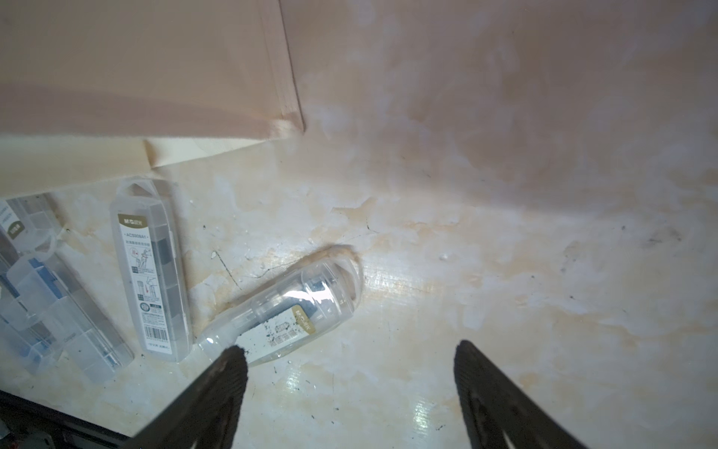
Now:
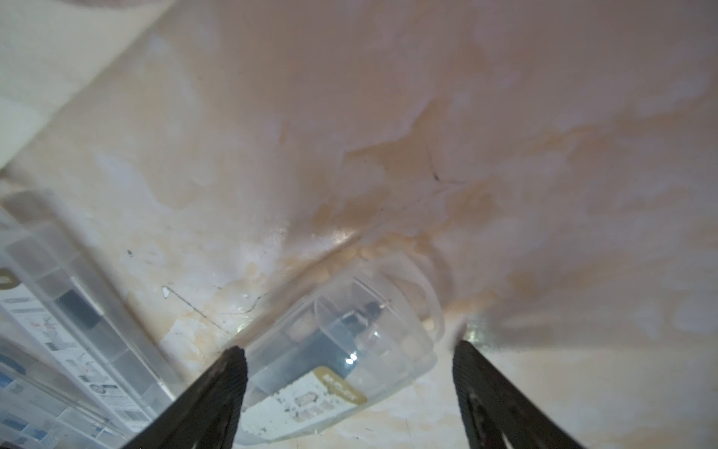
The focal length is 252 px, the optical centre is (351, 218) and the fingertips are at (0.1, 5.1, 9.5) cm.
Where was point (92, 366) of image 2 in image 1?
[154, 288]
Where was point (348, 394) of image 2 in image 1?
[306, 325]
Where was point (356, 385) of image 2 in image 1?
[312, 321]
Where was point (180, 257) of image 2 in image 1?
[233, 236]
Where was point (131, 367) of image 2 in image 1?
[175, 297]
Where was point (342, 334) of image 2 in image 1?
[312, 290]
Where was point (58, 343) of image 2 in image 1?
[141, 268]
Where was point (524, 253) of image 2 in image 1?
[400, 270]
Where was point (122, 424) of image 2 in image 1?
[142, 341]
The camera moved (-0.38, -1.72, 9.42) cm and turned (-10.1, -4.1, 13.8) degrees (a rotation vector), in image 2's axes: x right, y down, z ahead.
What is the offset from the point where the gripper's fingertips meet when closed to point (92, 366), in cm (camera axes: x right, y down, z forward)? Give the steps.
Same point in image 1: (154, 288)
Lens distortion: small
With the camera's turn undone = (154, 288) rotated by (10.1, 4.1, -13.8) degrees = (204, 278)
Shift in x = 204 − 92 = 112 px
Pixels from centre = 204 − 351 = -147 px
Depth = (focal length × move right − pixels from centre × move ahead) ÷ shift = (252 × (-0.38) − (-147) × 9.42) ÷ 112 = (-95.76 − (-1384.74)) ÷ 112 = 1288.98 ÷ 112 = 11.5 cm
Right of the camera ≈ -11.8 cm
Down from the camera ≈ 6.4 cm
Offset = (right, down, depth) − fingertips = (-11.8, 6.4, 11.5) − (0.1, 5.1, 9.5) = (-11.9, 1.3, 2.0) cm
If I closed now, would that point be between the fingertips? no
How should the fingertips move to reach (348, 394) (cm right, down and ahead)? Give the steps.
Same point in image 1: (306, 325)
Lens distortion: small
With the camera's turn undone = (306, 325) rotated by (10.1, 4.1, -13.8) degrees = (346, 280)
Shift in y = 280 − 394 = -114 px
Pixels from centre = 280 − 218 = 62 px
Depth = (focal length × move down − pixels from centre × move ahead) ÷ shift = (252 × (-1.72) − 62 × 9.42) ÷ (-114) = (-433.44 − 584.04) ÷ (-114) = -1017.48 ÷ (-114) = 8.9 cm
Right of the camera ≈ -0.1 cm
Down from the camera ≈ 5.8 cm
Offset = (right, down, depth) − fingertips = (-0.1, 5.8, 8.9) − (0.1, 5.1, 9.5) = (-0.2, 0.7, -0.6) cm
If I closed now, would that point be between the fingertips? yes
